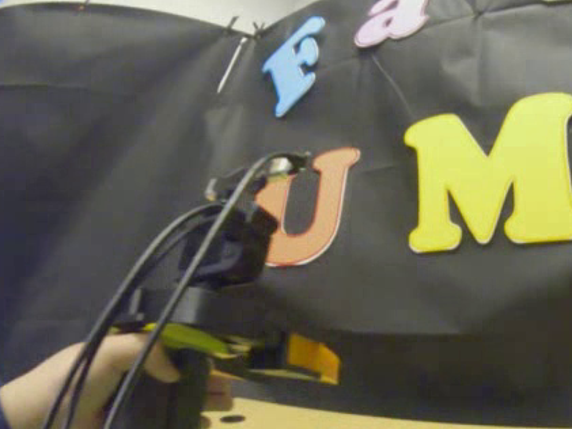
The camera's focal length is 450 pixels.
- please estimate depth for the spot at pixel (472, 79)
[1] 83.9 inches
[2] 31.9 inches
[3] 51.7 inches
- 2
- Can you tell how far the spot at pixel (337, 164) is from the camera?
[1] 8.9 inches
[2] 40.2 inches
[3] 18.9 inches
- 2
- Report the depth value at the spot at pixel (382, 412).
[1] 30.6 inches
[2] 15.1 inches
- 1
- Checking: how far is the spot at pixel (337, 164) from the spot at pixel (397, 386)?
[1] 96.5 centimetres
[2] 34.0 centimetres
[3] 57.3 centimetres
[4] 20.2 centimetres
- 3
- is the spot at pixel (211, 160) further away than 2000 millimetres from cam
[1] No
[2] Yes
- 1
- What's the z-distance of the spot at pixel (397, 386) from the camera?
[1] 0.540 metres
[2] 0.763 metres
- 2
